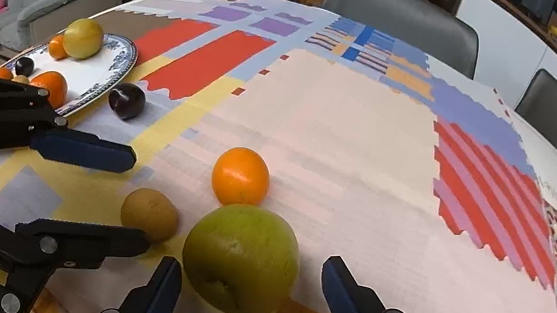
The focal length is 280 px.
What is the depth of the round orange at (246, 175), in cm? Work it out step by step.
Actual span: about 3.1 cm
Edges: (211, 175), (268, 176)
Span in the image = sqrt((268 - 211)^2 + (176 - 175)^2) = 57 px
Distance = focal length * actual span / span in the image = 280 * 3.1 / 57 = 15.2 cm
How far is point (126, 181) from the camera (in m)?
0.164
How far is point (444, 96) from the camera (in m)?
0.317
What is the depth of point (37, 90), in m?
0.117
